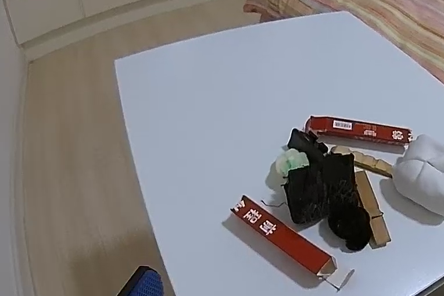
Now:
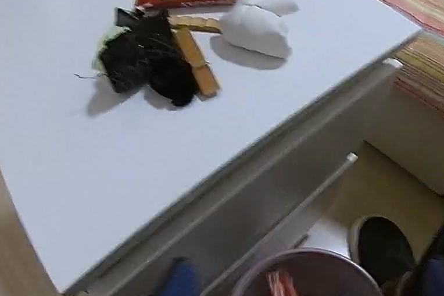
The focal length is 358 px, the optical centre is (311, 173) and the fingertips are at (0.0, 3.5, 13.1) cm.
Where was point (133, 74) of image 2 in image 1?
[315, 211]
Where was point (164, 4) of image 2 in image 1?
[339, 135]
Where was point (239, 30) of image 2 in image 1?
[412, 186]
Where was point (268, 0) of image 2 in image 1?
[438, 158]
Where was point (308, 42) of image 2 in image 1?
out of view
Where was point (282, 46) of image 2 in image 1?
out of view
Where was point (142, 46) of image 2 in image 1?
[326, 186]
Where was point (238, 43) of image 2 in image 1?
[407, 195]
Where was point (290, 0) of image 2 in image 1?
out of view
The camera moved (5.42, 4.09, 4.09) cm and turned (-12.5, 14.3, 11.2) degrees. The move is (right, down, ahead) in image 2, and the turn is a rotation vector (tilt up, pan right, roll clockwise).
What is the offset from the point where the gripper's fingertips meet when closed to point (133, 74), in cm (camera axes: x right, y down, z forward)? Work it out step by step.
In image 1: (315, 211)
Lens distortion: too large to triangulate
Depth by eye ≈ 19.9 cm
Right of the camera ≈ -11.2 cm
Down from the camera ≈ -6.2 cm
From the fingertips = (right, down, depth) − fingertips = (-11.2, -6.2, 19.9) − (0.0, 3.5, 13.1) = (-11.2, -9.7, 6.8) cm
Between the fingers? no
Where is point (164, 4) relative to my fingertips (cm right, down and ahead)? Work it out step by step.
In image 1: (339, 135)
Lens distortion: too large to triangulate
Depth by eye ≈ 25.1 cm
Right of the camera ≈ -12.0 cm
Down from the camera ≈ -13.7 cm
From the fingertips = (right, down, depth) − fingertips = (-12.0, -13.7, 25.1) − (0.0, 3.5, 13.1) = (-12.0, -17.2, 12.0) cm
Between the fingers? no
